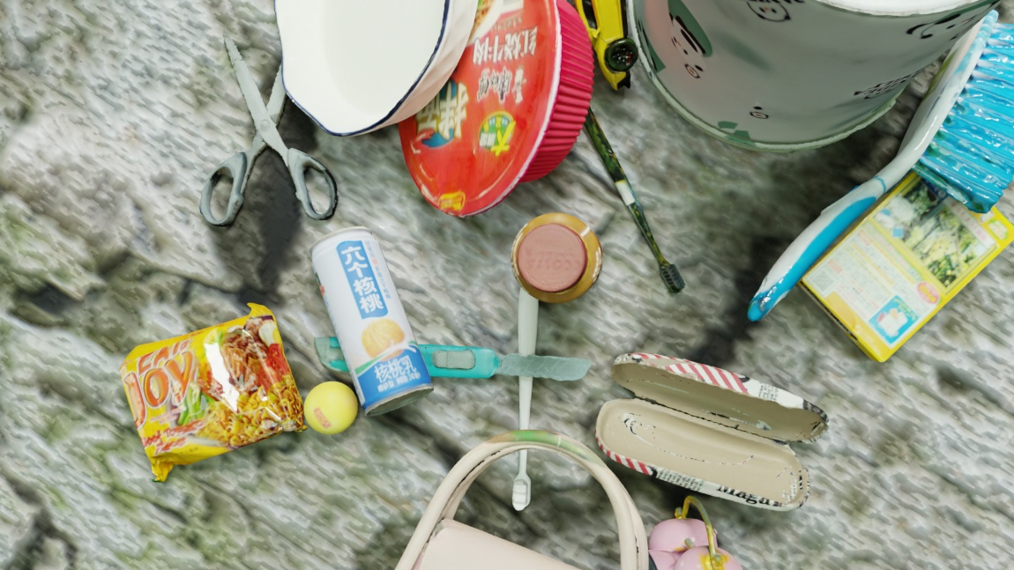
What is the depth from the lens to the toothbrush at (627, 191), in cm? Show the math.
Opposite edges: (587, 114), (679, 292)
Real size parallel to the image plane ~ 15.4 cm
Size in the image = sqrt((679 - 587)**2 + (292 - 114)**2) = 200 px
Focal length ~ 810 px
Depth = focal length * real size / size in the image = 810 * 15.4 / 200 = 62.4 cm
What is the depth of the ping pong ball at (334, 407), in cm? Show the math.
Opposite edges: (303, 407), (358, 407)
Real size parallel to the image plane ~ 4.2 cm
Size in the image = 358 - 303 = 55 px
Depth = focal length * real size / size in the image = 810 * 4.2 / 55 = 61.9 cm
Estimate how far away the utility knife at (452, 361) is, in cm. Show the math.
Opposite edges: (317, 352), (586, 371)
Real size parallel to the image plane ~ 20.8 cm
Size in the image = sqrt((586 - 317)**2 + (371 - 352)**2) = 270 px
Depth = focal length * real size / size in the image = 810 * 20.8 / 270 = 62.4 cm
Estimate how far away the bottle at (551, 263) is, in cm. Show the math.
Opposite edges: (511, 256), (602, 256)
Real size parallel to the image plane ~ 6.1 cm
Size in the image = 602 - 511 = 91 px
Depth = focal length * real size / size in the image = 810 * 6.1 / 91 = 54.3 cm
